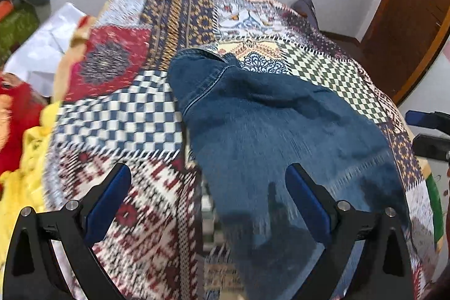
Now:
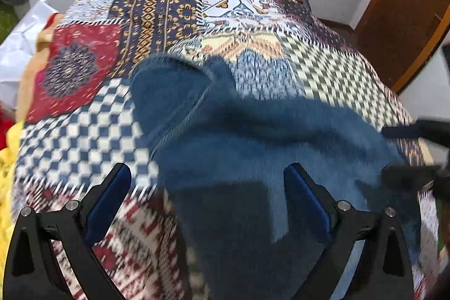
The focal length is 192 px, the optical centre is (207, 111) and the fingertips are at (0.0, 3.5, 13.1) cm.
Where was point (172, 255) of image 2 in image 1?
[189, 202]
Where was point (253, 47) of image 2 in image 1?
[257, 51]
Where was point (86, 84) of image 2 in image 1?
[121, 74]
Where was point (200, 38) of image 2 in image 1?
[216, 44]
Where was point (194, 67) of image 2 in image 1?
[216, 58]
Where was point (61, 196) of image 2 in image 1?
[96, 157]
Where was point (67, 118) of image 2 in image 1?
[108, 97]
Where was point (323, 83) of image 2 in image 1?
[314, 80]
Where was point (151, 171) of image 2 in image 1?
[176, 139]
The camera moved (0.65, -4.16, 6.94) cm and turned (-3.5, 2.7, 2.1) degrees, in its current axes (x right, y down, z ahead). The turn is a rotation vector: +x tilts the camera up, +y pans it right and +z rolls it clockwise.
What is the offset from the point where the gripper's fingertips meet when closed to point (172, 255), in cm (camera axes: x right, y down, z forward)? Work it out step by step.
Match in image 1: (189, 202)
Lens distortion: too large to triangulate
Depth ~ 14.6 cm
Right of the camera ~ -3.5 cm
Down from the camera ~ 14.2 cm
Offset = (right, down, depth) - fingertips = (-3.5, 14.2, 14.6) - (0.0, 3.5, 13.1) = (-3.5, 10.7, 1.5) cm
Between the fingers? no
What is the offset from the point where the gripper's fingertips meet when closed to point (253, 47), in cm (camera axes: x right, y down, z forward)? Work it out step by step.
Match in image 1: (257, 51)
Lens distortion: too large to triangulate
Depth ~ 25.0 cm
Right of the camera ~ 6.2 cm
Down from the camera ~ -8.8 cm
Offset = (right, down, depth) - fingertips = (6.2, -8.8, 25.0) - (0.0, 3.5, 13.1) = (6.2, -12.3, 11.9) cm
Between the fingers? no
